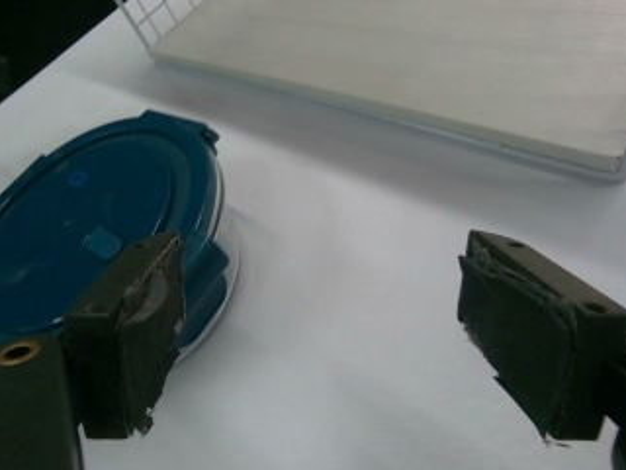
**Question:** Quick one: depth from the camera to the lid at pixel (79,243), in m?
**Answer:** It's roughly 0.183 metres from the lens.

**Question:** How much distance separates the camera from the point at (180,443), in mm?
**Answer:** Close to 192 millimetres.

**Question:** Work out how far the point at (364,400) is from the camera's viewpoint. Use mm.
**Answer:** 181 millimetres, roughly.

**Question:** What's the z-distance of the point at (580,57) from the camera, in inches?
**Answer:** Maybe 9.1 inches.

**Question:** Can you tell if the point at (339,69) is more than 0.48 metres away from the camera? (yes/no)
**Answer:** no

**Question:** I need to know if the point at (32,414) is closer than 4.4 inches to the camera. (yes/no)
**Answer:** yes

